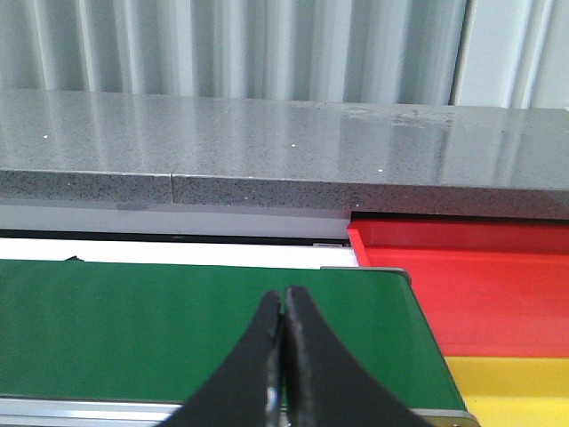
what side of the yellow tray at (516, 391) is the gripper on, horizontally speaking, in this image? left
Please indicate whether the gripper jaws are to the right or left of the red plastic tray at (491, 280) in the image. left
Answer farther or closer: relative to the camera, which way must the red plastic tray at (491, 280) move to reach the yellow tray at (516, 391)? closer
